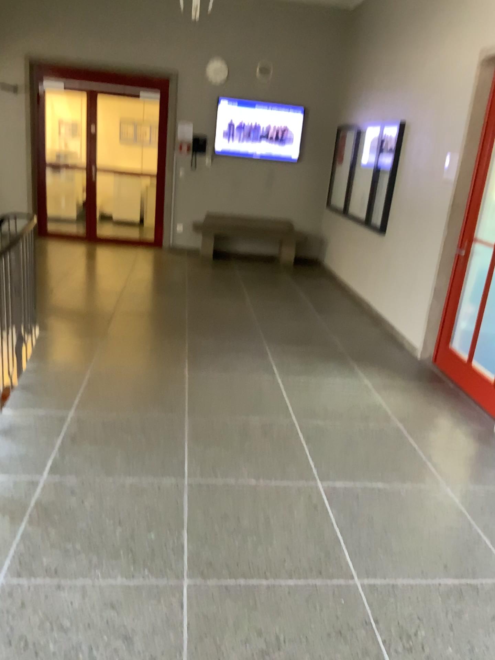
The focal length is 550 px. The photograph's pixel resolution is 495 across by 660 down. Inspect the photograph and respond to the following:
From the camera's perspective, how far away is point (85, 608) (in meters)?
1.94

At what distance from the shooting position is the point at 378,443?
127 inches

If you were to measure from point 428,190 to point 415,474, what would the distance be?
276 cm

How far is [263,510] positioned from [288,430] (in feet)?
2.56

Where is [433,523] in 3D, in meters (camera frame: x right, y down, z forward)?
(0.86, 0.93, 2.56)

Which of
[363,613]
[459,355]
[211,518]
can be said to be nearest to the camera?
[363,613]

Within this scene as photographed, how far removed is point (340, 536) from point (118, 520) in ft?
3.17

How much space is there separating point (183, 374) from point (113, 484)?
1.34 metres

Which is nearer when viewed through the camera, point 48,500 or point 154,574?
point 154,574

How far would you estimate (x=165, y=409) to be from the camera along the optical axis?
11.0 feet

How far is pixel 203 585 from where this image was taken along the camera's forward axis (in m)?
2.09

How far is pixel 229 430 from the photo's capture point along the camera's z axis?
10.5 ft

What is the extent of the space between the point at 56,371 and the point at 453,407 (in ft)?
8.89

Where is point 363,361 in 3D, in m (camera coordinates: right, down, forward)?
(0.94, 0.31, 4.44)

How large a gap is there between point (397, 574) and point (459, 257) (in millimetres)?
2932

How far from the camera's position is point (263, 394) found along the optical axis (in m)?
3.69

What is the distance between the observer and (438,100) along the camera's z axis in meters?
4.65

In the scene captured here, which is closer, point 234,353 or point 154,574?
point 154,574

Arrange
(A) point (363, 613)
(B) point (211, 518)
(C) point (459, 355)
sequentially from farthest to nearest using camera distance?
1. (C) point (459, 355)
2. (B) point (211, 518)
3. (A) point (363, 613)

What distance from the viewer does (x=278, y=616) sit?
6.55 ft

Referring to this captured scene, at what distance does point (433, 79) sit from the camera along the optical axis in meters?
4.75

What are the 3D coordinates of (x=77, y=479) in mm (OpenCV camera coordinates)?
(-803, 745, 2625)
